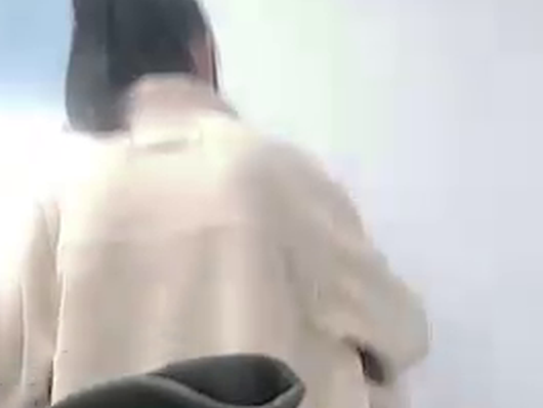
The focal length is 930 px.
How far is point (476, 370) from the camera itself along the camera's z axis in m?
1.702

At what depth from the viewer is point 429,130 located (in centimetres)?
174.0

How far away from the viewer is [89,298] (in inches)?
32.28

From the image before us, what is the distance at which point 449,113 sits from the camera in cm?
173.2

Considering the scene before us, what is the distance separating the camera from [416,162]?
5.718 ft

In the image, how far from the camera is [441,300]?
172.3 centimetres

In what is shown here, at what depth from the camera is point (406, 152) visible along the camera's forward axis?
1.748 metres

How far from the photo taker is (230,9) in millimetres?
1835

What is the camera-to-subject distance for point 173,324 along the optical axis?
80.5 cm
